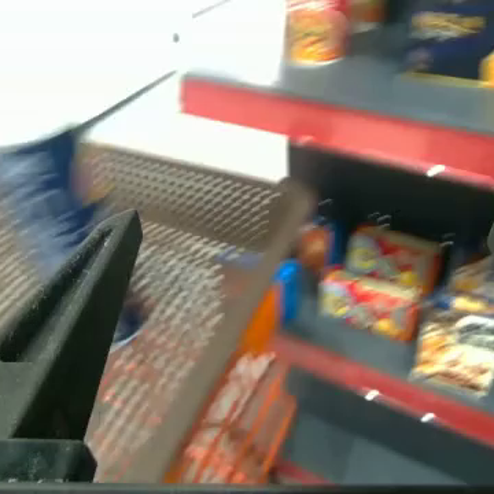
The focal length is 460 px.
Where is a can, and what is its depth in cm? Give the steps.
Pixel: (317, 25)
Edge pixels: (287, 32), (347, 32)
Span in pixels = 347 - 287 = 60 px
Real span: about 6.8 cm
Depth = focal length * real span / span in pixels = 460 * 6.8 / 60 = 52.1 cm
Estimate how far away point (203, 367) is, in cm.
32.1
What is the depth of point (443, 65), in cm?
48.1
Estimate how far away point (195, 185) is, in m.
0.481
